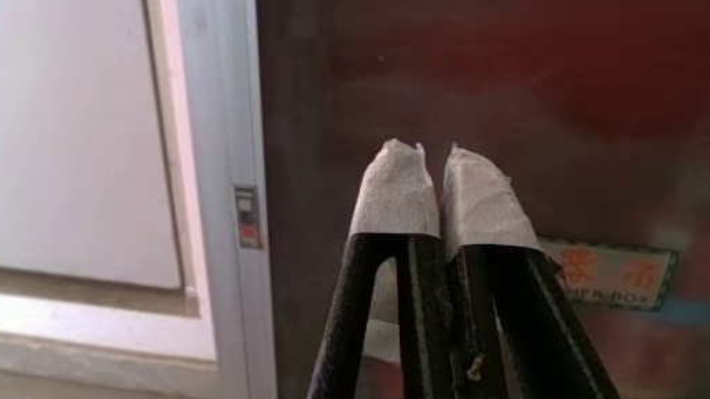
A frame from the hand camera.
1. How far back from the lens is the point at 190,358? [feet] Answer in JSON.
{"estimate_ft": 5}
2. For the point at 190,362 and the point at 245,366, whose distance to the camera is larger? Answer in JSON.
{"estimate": "point at 190,362"}
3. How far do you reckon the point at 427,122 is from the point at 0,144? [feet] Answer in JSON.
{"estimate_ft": 2}
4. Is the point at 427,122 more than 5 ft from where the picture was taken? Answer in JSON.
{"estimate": false}
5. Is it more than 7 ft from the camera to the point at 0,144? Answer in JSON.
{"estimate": false}
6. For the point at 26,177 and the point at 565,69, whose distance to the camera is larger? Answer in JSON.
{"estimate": "point at 26,177"}
